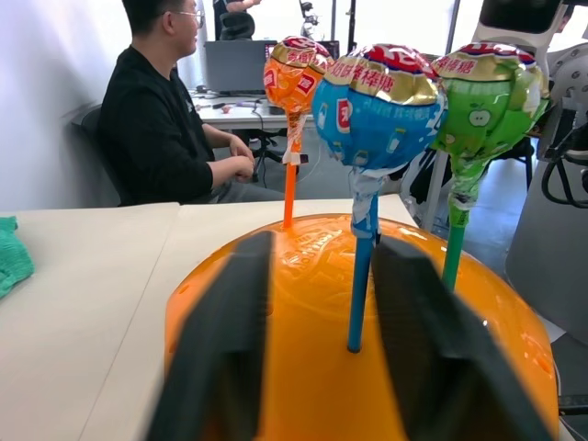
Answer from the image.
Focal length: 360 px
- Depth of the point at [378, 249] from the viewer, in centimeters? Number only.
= 10
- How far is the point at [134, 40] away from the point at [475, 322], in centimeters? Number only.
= 114
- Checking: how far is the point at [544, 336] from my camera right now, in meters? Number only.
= 0.19
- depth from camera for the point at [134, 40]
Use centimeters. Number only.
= 97
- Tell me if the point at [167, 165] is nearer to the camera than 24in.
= no
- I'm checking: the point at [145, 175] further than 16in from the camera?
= yes
